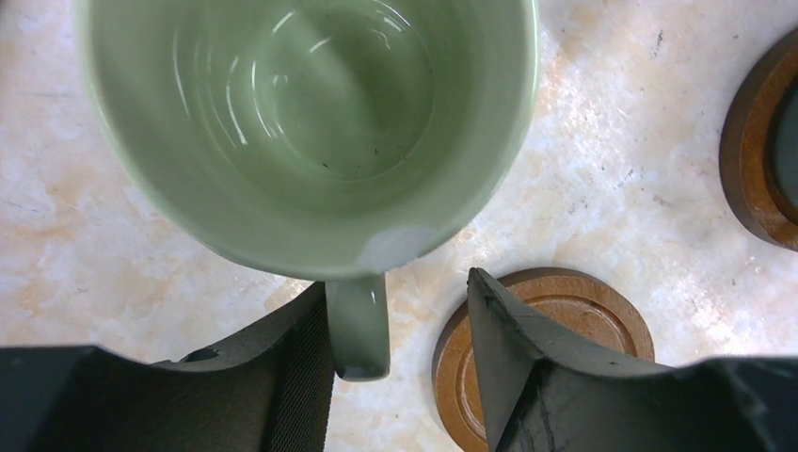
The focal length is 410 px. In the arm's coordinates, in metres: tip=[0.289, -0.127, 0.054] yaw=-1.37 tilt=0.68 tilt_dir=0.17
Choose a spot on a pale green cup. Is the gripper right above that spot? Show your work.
Pale green cup: at (317, 120)
Going straight down, the gripper lands at: (403, 252)
Offset right in the picture ≈ -0.034 m
Offset up in the picture ≈ 0.057 m
Picture right, in the arm's axes = (cos(yaw), sin(yaw)) = (cos(-1.37), sin(-1.37)) = (0.199, -0.980)
Picture up, in the arm's axes = (-sin(yaw), cos(yaw)) = (0.980, 0.199)
Move = offset right × picture right + offset up × picture up = -0.034 × (0.199, -0.980) + 0.057 × (0.980, 0.199) = (0.049, 0.045) m
Goal = tip + move = (0.289, -0.127) + (0.049, 0.045) = (0.338, -0.082) m
Length of the move = √(0.049² + 0.045²) = 0.067 m
Lined up (within 0.02 m)? 0.067 ≥ 0.02, so no
